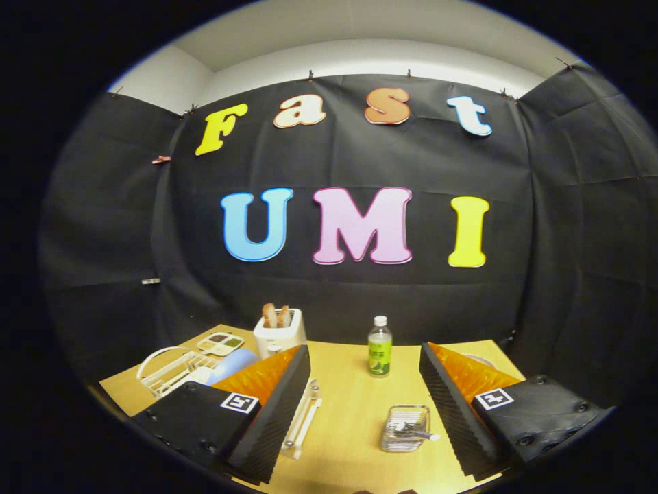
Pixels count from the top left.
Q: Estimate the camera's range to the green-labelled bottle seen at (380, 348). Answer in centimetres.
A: About 50.0 centimeters
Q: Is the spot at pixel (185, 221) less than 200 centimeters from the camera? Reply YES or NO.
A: YES
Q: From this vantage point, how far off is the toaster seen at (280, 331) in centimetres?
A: About 55.0 centimeters
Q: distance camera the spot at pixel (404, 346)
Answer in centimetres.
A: About 70.5 centimeters
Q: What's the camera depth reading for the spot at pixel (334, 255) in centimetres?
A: About 81.9 centimeters
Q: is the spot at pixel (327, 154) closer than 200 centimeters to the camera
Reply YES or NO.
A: YES
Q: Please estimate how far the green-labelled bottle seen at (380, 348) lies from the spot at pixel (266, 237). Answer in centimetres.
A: About 61.6 centimeters
